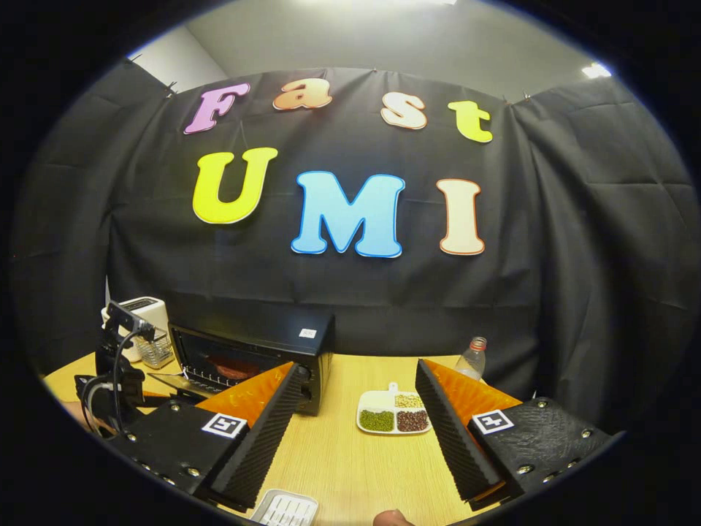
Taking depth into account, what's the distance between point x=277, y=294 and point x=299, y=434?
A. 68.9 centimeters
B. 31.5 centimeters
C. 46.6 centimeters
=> C. 46.6 centimeters
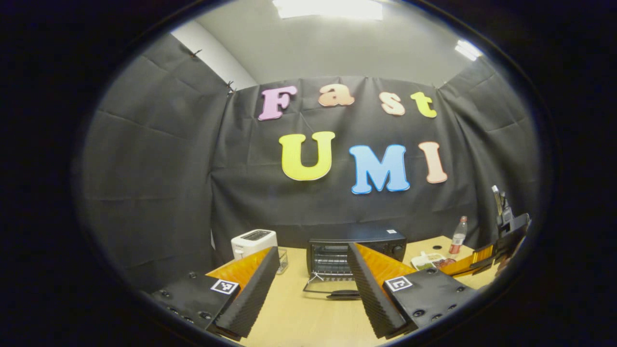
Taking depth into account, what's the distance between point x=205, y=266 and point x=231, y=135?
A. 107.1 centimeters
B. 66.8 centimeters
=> A. 107.1 centimeters
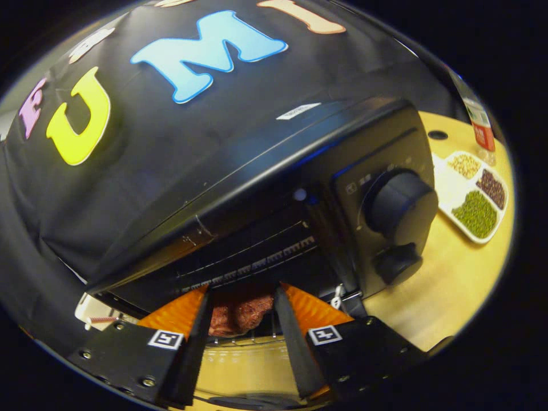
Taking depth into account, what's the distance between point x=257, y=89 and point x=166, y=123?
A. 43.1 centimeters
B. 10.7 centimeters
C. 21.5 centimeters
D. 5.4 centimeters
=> C. 21.5 centimeters
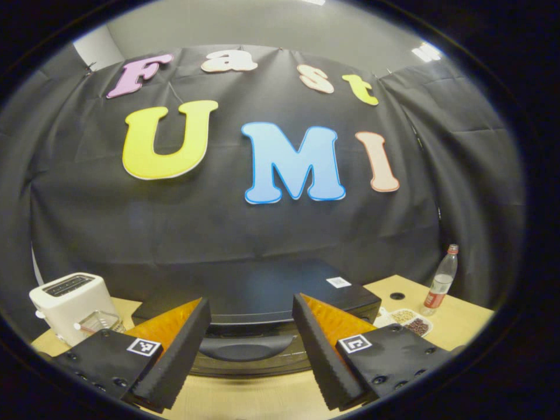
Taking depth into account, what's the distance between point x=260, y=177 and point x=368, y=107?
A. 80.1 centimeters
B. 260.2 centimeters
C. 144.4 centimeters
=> A. 80.1 centimeters
